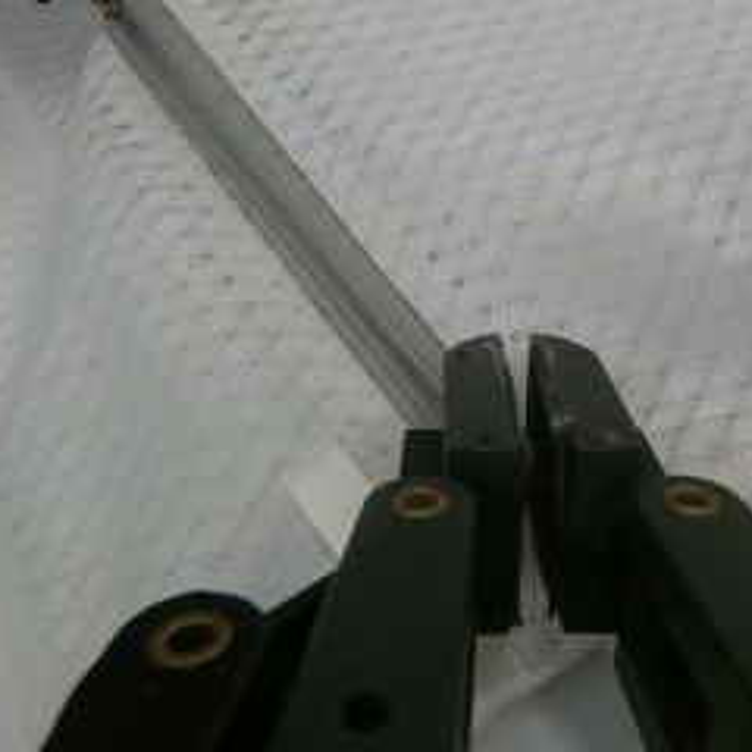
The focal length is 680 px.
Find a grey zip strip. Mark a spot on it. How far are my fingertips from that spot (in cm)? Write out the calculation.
Where the fingertips would meet: pixel (529, 415), depth ≈ 11.2 cm
Grey zip strip: pixel (396, 346), depth ≈ 10.5 cm
Forward = object depth - fingertip depth = 10.5 - 11.2 = -0.7 cm
Right of the fingertips ≈ -2.1 cm
Down from the fingertips ≈ -1.1 cm
Straight-line distance = √(forward² + right² + down²) = √((-0.7)² + (-2.1)² + (-1.1)²) = 2.5 cm
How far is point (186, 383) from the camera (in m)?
0.10
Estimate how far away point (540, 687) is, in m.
0.09
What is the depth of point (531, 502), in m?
0.09
